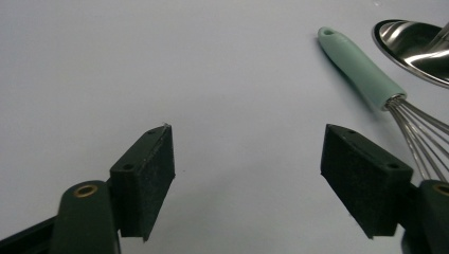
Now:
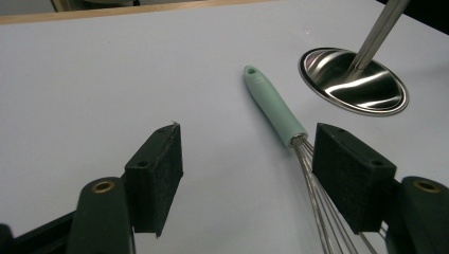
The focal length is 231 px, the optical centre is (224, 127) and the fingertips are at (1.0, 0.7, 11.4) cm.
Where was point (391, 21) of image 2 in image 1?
out of view
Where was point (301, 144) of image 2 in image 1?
[399, 105]
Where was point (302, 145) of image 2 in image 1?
[400, 107]
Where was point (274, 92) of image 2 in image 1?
[359, 53]
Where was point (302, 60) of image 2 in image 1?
[376, 29]
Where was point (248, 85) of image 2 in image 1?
[323, 47]
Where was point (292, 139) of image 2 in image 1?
[389, 100]
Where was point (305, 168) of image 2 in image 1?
[408, 135]
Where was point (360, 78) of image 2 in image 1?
[446, 50]
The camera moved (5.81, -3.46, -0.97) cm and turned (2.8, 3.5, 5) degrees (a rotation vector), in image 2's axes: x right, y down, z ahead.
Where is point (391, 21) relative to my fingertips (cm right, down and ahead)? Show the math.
Match in image 1: out of view, so can't triangulate
Depth ≈ 25.5 cm
Right of the camera ≈ 18.6 cm
Down from the camera ≈ -11.8 cm
Offset = (right, down, depth) - fingertips = (18.6, -11.8, 25.5) - (1.0, 0.7, 11.4) = (17.6, -12.5, 14.1) cm
Between the fingers? no
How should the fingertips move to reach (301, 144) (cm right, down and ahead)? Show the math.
Match in image 1: (399, 105)
Lens distortion: small
With the camera's turn undone = (399, 105) rotated by (-2.8, -3.5, -5) degrees = (375, 103)
Parallax in x = 375 - 301 = 74 px
Pixels from centre = 375 - 224 = 151 px
Depth = (focal length * move right - pixels from centre * move ahead) / parallax = (231 * 5.81 - 151 * (-0.97)) / 74 = (1342.11 - (-146.47)) / 74 = 1488.58 / 74 = 20.1 cm
Right of the camera = (x - centre x) * depth / focal length = (301 - 224) * 20.1 / 231 = 6.7 cm
Down from the camera = (y - centre y) * depth / focal length = (144 - 127) * 20.1 / 231 = 1.5 cm
Offset = (right, down, depth) - fingertips = (6.7, 1.5, 20.1) - (1.0, 0.7, 11.4) = (5.7, 0.8, 8.7) cm
Between the fingers? no
